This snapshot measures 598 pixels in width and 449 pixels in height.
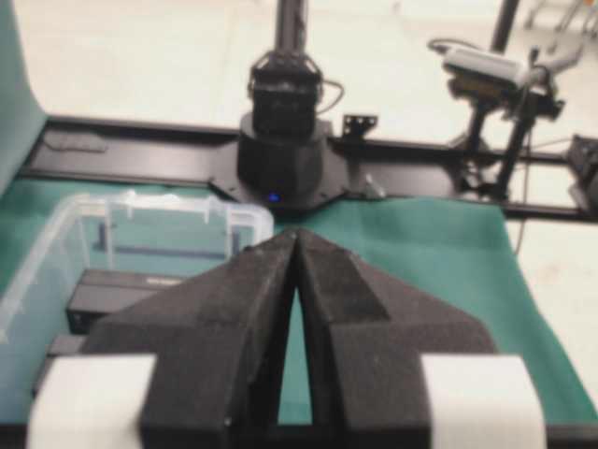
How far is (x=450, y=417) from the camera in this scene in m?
0.07

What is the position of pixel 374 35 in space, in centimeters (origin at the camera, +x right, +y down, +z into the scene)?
(39.6, -93.5, 315.1)

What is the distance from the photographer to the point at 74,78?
2.54 metres

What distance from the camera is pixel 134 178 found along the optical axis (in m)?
0.84

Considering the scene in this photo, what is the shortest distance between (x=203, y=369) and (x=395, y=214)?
2.517 feet

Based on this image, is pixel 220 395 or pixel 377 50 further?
pixel 377 50

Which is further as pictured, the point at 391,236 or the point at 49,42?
the point at 49,42

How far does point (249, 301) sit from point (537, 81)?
2.630 feet

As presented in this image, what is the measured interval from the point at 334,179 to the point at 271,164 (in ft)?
0.37

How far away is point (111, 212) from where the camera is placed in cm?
56.2

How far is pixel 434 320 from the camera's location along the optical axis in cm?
9.2

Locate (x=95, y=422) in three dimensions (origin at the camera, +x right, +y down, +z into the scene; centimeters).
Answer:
(-2.4, 2.5, 7.1)

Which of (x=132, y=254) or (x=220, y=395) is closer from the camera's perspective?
(x=220, y=395)

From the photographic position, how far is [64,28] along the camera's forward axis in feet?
9.82

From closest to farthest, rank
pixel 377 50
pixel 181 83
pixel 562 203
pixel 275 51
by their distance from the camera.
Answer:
pixel 275 51
pixel 562 203
pixel 181 83
pixel 377 50

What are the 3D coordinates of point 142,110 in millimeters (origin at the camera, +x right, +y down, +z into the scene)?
(-610, -405, 2350)

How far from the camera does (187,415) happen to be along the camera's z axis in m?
0.07

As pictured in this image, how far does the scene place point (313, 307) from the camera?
0.12 m

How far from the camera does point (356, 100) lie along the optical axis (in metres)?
2.47

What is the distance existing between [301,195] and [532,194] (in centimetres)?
35.5

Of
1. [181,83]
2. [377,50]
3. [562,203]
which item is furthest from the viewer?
[377,50]

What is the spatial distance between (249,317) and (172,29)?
323.3 centimetres

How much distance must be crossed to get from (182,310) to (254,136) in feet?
2.35
